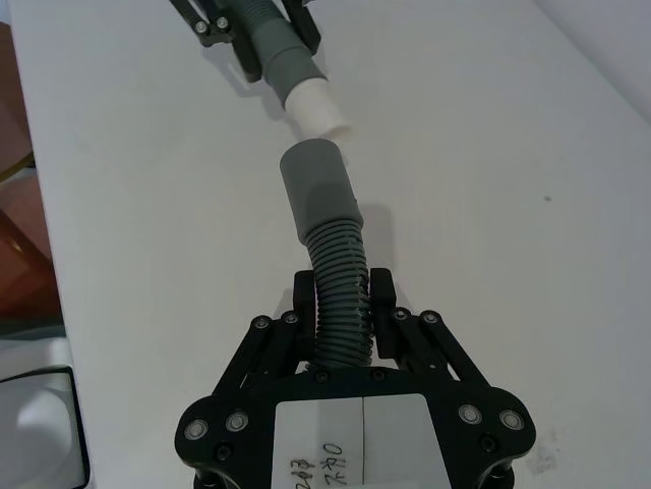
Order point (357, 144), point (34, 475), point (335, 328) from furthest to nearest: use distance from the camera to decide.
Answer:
point (34, 475) → point (357, 144) → point (335, 328)

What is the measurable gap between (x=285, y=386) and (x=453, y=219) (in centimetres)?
21.6

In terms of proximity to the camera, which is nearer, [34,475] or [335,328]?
[335,328]

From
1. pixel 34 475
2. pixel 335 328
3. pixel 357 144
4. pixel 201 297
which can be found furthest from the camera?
pixel 34 475

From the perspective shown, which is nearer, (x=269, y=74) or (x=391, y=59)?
(x=269, y=74)

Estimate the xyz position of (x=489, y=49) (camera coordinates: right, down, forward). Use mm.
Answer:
(155, -186, 378)

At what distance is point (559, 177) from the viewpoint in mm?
325

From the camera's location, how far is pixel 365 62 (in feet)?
1.166

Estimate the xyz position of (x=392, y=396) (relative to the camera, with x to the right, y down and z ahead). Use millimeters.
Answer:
(18, 43, 113)

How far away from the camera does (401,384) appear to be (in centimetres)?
11.7

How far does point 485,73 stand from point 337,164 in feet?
0.864

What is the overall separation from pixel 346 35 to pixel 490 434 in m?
0.361

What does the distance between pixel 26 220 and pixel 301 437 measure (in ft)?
3.162

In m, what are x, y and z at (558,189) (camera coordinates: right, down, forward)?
(0.186, -0.044, 0.320)

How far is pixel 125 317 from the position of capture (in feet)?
0.695

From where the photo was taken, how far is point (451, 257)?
279 mm

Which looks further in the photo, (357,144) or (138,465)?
(357,144)

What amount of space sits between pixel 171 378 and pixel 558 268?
0.263 metres

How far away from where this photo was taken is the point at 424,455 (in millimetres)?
99

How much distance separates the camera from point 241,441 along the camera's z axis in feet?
0.337

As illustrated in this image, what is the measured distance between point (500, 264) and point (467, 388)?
7.36 inches

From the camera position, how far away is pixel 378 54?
361 millimetres

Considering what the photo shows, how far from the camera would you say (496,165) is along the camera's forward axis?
324 mm
